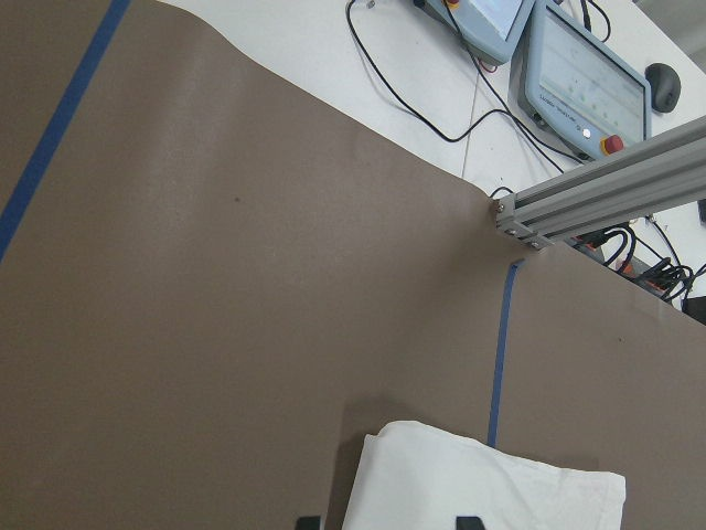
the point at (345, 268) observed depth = 41 cm
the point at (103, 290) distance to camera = 31 cm
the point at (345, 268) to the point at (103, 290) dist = 18 cm
